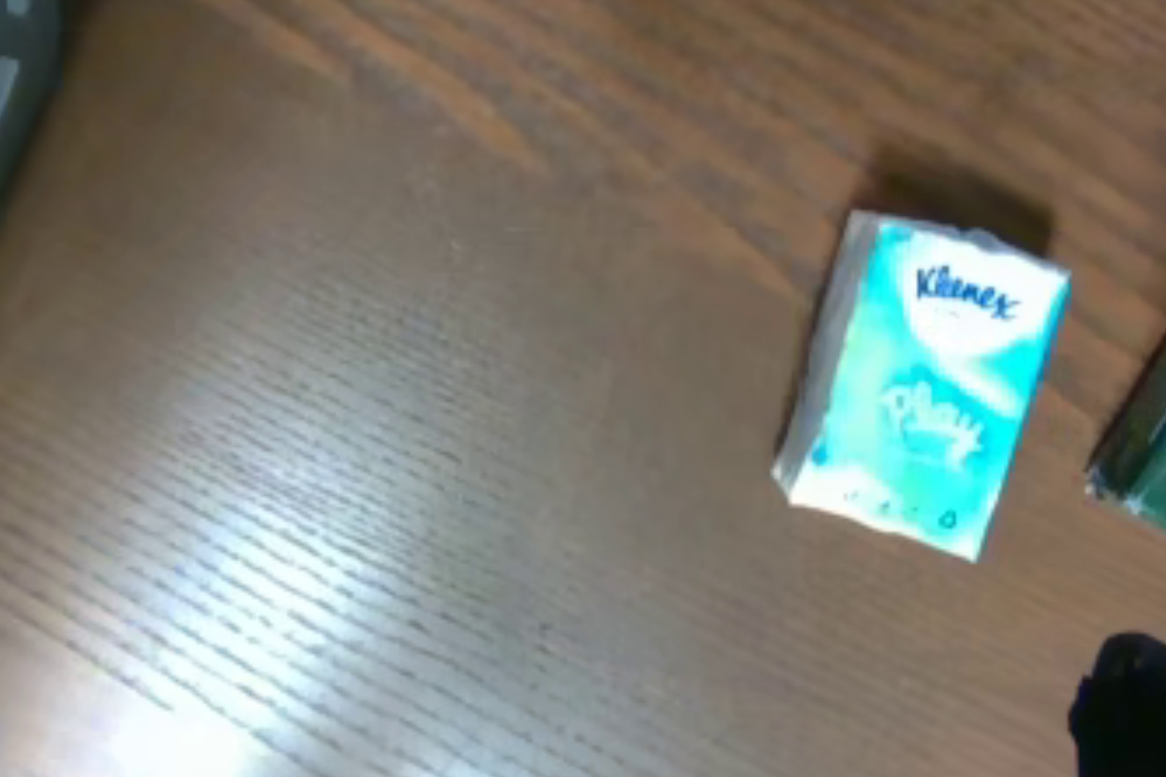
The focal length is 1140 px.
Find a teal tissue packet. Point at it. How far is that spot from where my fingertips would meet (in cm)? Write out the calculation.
Where the fingertips would meet: pixel (510, 702), depth ≈ 9.5 cm
Teal tissue packet: pixel (943, 302), depth ≈ 27.4 cm
Forward = object depth - fingertip depth = 27.4 - 9.5 = 17.9 cm
Right of the fingertips ≈ 10.3 cm
Down from the fingertips ≈ -3.3 cm
Total distance = √(forward² + right² + down²) = √(17.9² + 10.3² + (-3.3)²) = 20.9 cm
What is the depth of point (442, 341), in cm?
31.0
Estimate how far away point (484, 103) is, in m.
0.304
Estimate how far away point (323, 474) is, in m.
0.315
